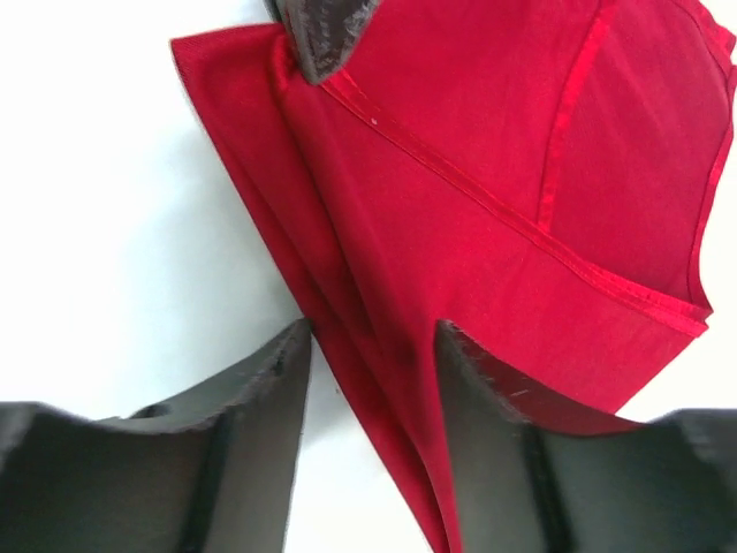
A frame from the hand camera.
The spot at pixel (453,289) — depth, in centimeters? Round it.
18 centimeters
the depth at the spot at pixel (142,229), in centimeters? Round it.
13 centimeters
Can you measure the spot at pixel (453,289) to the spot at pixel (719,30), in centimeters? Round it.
25 centimeters
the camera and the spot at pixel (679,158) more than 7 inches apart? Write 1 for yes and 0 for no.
1
